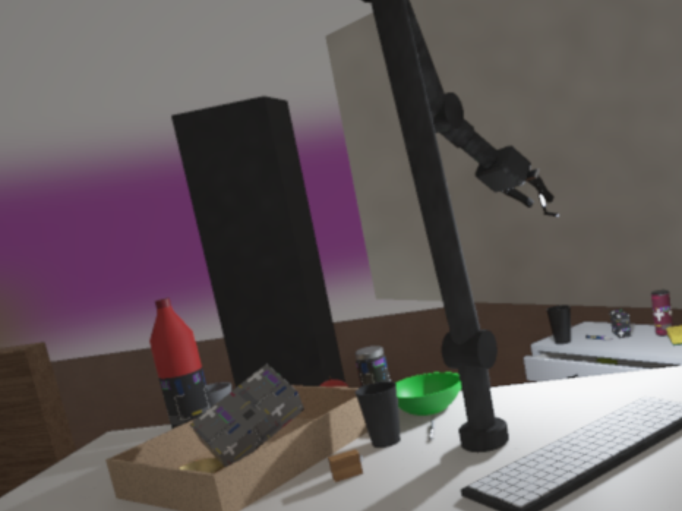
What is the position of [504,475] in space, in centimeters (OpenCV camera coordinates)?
(23.8, 32.3, 100.7)

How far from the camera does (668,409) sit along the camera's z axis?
43.95 inches

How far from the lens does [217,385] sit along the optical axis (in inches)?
66.30

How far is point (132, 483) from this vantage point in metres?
1.266

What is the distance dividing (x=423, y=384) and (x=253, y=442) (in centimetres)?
40.1

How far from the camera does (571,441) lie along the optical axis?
42.26 inches

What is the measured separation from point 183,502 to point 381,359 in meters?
0.490

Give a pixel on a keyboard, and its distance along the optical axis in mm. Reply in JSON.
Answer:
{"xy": [581, 457], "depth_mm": 1007}

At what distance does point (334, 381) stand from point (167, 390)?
0.341 meters

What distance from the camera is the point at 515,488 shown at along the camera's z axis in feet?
3.138

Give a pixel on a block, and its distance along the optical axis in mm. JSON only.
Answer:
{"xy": [346, 466], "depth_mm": 1165}

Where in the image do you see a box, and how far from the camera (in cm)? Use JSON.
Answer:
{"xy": [248, 416], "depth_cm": 126.6}

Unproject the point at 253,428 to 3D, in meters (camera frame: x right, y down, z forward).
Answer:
(-0.150, 0.302, 1.251)

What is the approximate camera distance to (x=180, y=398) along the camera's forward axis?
150.9 centimetres

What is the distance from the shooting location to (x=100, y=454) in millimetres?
1606

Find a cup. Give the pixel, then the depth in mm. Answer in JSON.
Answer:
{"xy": [381, 413], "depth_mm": 1257}

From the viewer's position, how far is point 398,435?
4.204 feet
